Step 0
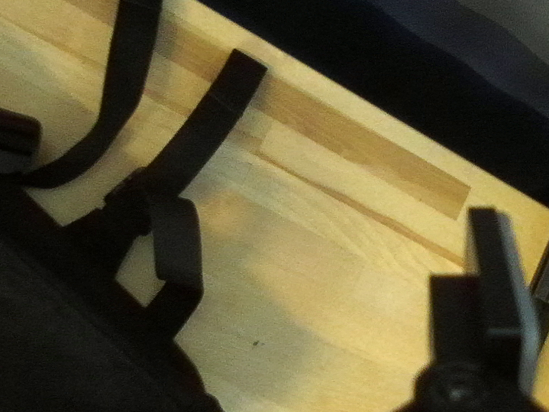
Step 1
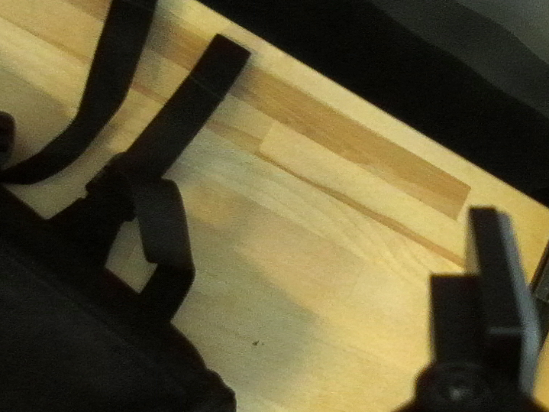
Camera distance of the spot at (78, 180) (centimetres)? 52.2cm from the camera.
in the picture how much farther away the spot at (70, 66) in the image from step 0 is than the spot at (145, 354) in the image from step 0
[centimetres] About 10.4cm.
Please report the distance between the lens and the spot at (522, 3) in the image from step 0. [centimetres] Roughly 62.5cm.
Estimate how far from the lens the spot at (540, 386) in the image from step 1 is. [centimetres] Approximately 56.7cm.
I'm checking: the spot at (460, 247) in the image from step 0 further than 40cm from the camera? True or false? True
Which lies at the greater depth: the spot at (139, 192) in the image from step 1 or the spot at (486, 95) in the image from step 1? The spot at (486, 95) in the image from step 1 is more distant.
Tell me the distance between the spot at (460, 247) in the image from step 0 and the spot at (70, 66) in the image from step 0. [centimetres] 28.5cm
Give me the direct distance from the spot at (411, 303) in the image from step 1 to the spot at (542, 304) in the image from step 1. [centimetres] approx 9.9cm
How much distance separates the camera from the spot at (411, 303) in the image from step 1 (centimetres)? It's about 55.6cm away.
